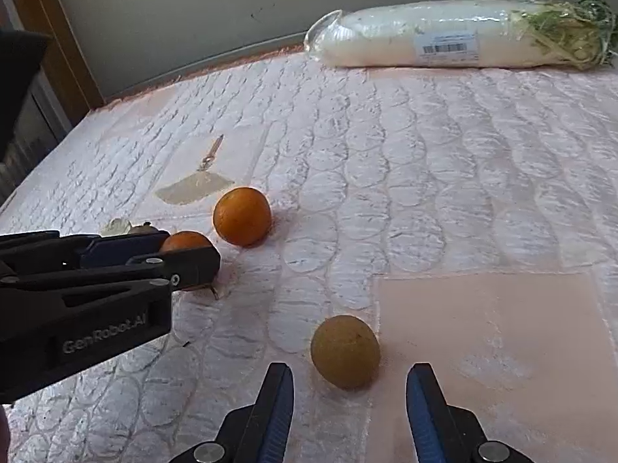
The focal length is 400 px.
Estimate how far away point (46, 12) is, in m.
0.54
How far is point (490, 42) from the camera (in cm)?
30.6
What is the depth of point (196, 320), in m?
0.20
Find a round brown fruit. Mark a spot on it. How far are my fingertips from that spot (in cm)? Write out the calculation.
Where the fingertips would meet: at (344, 384), depth ≈ 12.9 cm
Round brown fruit: at (345, 351), depth ≈ 14.5 cm
Forward = object depth − fingertip depth = 14.5 − 12.9 = 1.6 cm
Right of the fingertips ≈ 0.0 cm
Down from the fingertips ≈ -0.8 cm
Straight-line distance = √(forward² + right² + down²) = √(1.6² + 0.0² + (-0.8)²) = 1.8 cm
